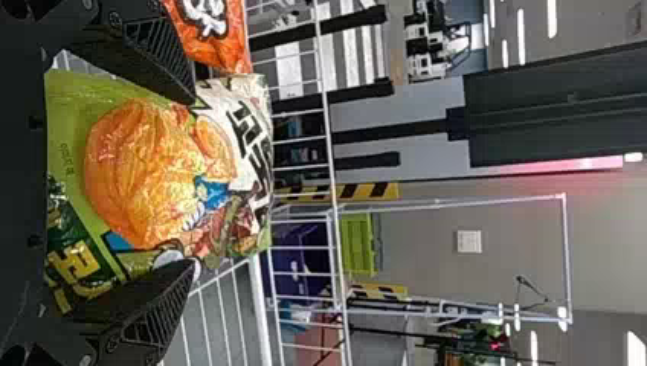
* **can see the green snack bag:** Yes.
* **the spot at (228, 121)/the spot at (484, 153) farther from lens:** The spot at (484, 153).
